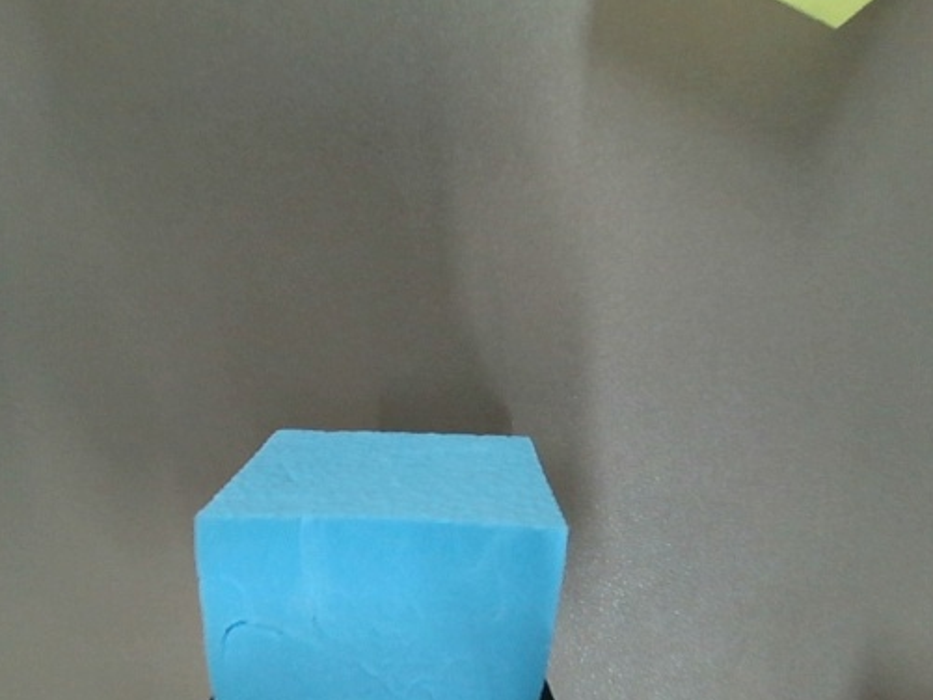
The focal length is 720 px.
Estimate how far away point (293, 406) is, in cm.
18.4
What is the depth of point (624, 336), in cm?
17.8
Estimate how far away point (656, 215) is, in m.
0.17
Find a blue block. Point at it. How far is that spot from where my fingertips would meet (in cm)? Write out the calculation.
Where the fingertips would meet: at (389, 678), depth ≈ 16.4 cm
Blue block: at (380, 570), depth ≈ 10.9 cm
Forward = object depth - fingertip depth = 10.9 - 16.4 = -5.5 cm
Right of the fingertips ≈ 0.2 cm
Down from the fingertips ≈ -3.6 cm
Straight-line distance = sqrt(forward^2 + right^2 + down^2) = sqrt((-5.5)^2 + 0.2^2 + (-3.6)^2) = 6.6 cm
